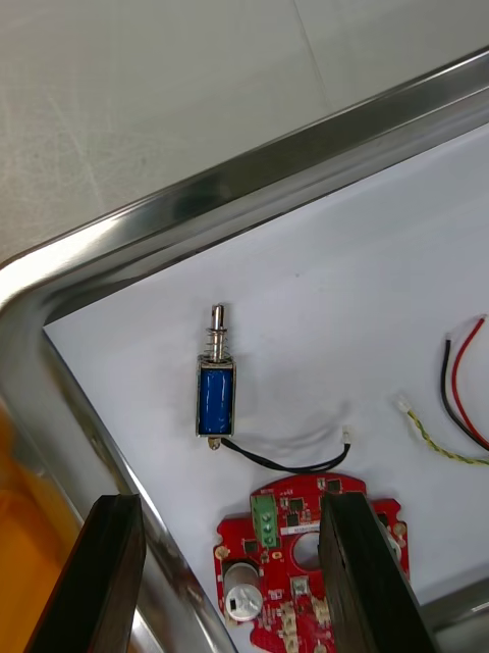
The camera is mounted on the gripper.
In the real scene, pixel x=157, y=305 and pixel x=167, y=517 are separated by 9.9 cm, point to point.
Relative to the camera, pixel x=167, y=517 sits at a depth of 18.2 cm.
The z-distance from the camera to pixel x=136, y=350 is 16.4 cm.
